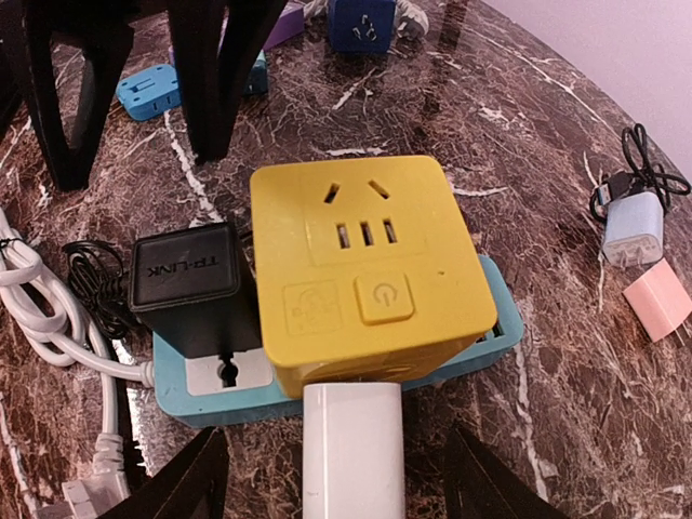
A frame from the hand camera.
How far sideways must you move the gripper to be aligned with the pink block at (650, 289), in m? Right by 0.196 meters
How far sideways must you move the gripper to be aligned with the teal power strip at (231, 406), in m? Left by 0.039 meters
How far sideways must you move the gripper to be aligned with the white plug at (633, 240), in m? Right by 0.190 meters
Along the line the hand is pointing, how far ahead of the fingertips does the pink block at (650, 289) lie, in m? 0.088 meters
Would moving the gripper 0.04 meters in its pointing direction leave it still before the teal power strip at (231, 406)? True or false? False
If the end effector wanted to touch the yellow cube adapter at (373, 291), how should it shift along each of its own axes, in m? Right by 0.008 meters, up by 0.043 meters, forward by 0.014 meters
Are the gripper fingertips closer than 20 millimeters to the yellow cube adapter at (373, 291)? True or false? False
